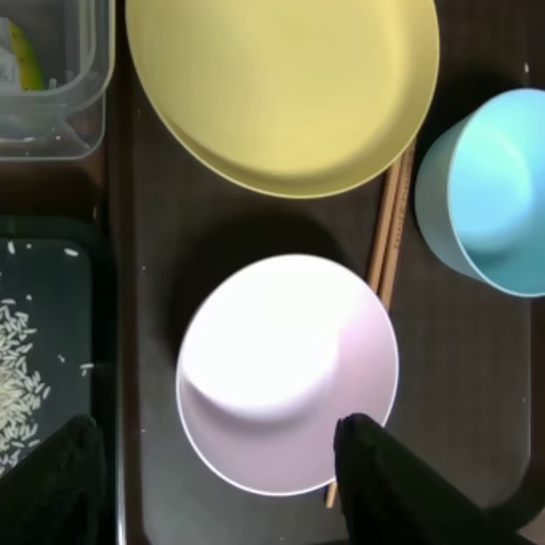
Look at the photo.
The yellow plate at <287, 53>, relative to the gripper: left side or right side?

right

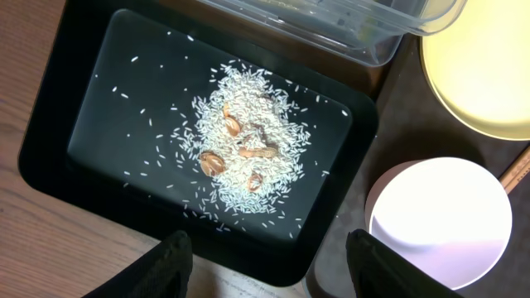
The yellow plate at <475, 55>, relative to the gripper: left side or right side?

right

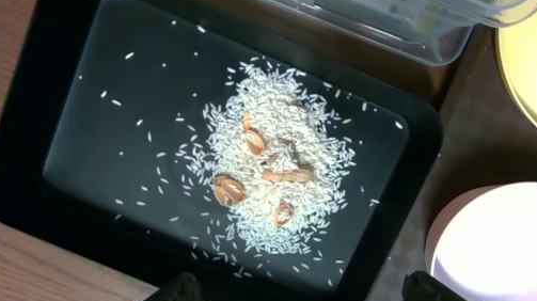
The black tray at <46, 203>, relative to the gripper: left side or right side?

left

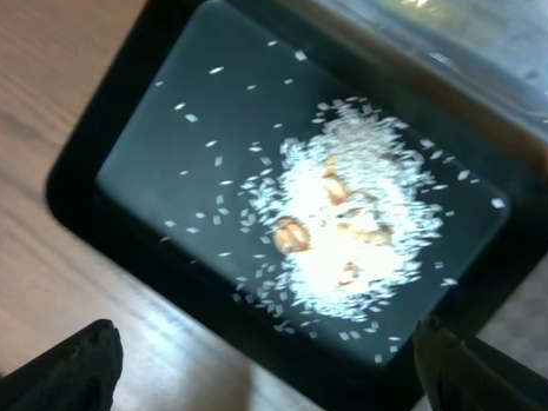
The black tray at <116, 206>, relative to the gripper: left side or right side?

left

